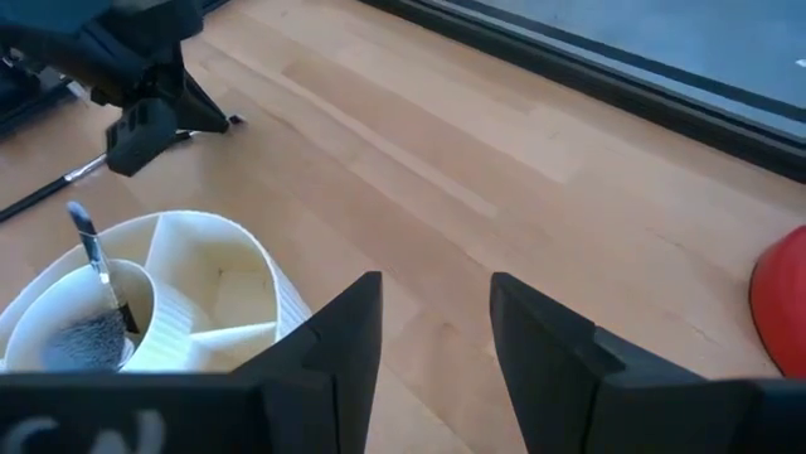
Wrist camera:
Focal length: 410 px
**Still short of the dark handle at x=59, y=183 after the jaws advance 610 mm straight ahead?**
no

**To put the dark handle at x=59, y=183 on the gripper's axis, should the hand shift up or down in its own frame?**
down

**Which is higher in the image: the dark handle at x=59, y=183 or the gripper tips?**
the dark handle at x=59, y=183

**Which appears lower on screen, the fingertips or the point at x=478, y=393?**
the point at x=478, y=393

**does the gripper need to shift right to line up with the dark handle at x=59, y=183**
no

